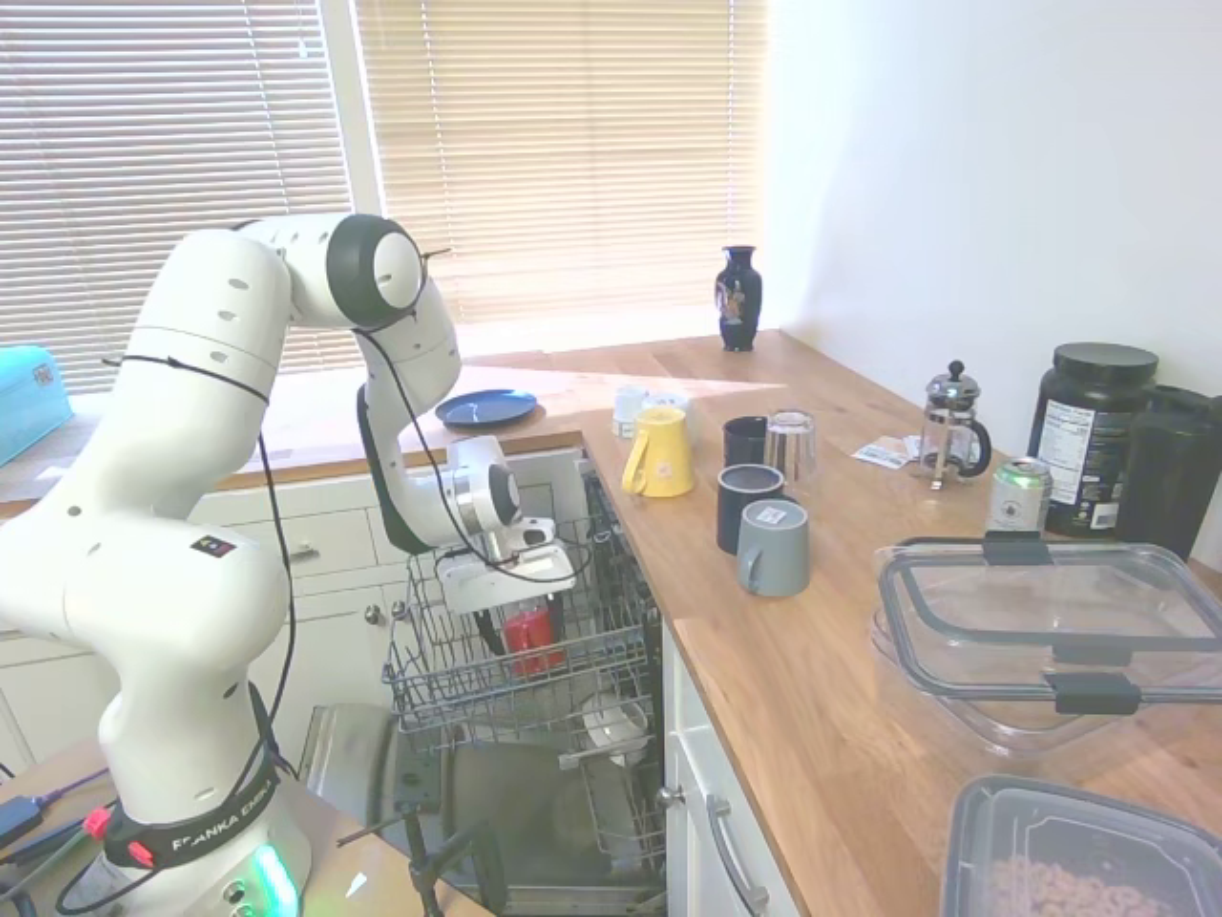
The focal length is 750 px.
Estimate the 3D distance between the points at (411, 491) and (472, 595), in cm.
21.5
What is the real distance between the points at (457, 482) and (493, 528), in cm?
7.8
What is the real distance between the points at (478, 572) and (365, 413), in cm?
33.3
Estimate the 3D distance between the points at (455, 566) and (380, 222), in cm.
57.7
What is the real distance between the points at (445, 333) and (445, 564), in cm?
41.7
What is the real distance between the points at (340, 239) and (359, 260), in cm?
2.6
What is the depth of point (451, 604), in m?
1.12
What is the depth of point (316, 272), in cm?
66.5
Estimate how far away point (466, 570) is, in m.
1.11
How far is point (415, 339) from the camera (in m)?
0.81
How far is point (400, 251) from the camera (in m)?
0.68
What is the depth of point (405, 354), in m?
0.82
